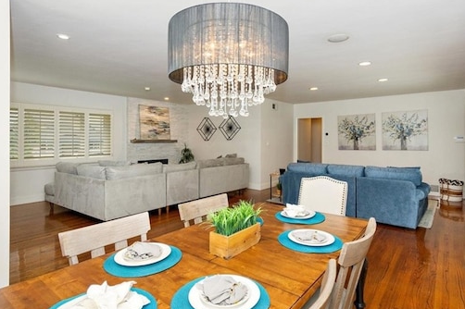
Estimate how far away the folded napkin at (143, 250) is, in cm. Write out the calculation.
Opposite edges: (125, 252), (161, 250)
True span ≈ 18.1 cm
Span in the image = sqrt((161 - 125)^2 + (252 - 250)^2) = 36 px
Focal length ≈ 280 px
Distance = focal length * true span / span in the image = 280 * 18.1 / 36 = 140.8 cm
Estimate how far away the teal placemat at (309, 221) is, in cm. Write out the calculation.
Opposite edges: (275, 218), (325, 218)
True span ≈ 37.0 cm
Span in the image = 325 - 275 = 50 px
Distance = focal length * true span / span in the image = 280 * 37.0 / 50 = 207.2 cm
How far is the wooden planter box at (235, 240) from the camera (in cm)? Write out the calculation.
Opposite edges: (208, 247), (260, 237)
True span ≈ 27.2 cm
Span in the image = sqrt((260 - 208)^2 + (247 - 237)^2) = 53 px
Distance = focal length * true span / span in the image = 280 * 27.2 / 53 = 143.7 cm
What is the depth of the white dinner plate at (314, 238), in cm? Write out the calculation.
Opposite edges: (287, 235), (335, 240)
True span ≈ 28.4 cm
Span in the image = sqrt((335 - 287)^2 + (240 - 235)^2) = 48 px
Distance = focal length * true span / span in the image = 280 * 28.4 / 48 = 165.7 cm
